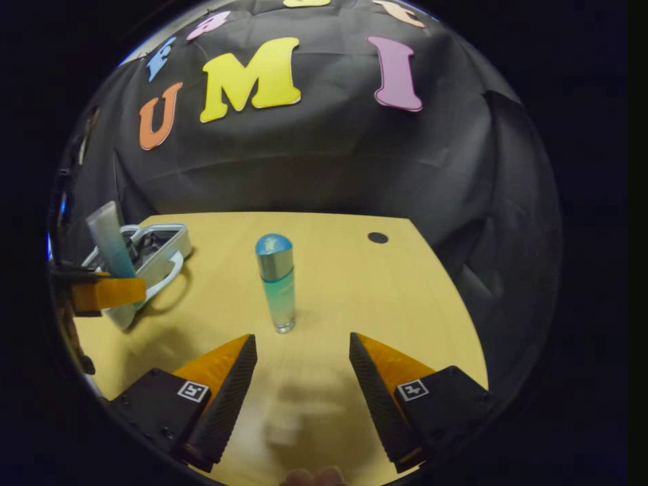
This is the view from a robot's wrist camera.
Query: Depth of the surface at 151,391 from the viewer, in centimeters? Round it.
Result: Roughly 5 cm.
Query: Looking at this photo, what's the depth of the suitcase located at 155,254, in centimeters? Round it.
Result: Roughly 32 cm.
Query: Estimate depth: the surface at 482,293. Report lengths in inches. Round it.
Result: Roughly 28 in.
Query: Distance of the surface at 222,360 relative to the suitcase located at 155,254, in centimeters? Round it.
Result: Roughly 33 cm.
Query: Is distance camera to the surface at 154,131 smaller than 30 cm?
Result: No.
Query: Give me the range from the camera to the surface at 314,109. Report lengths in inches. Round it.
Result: Roughly 21 in.
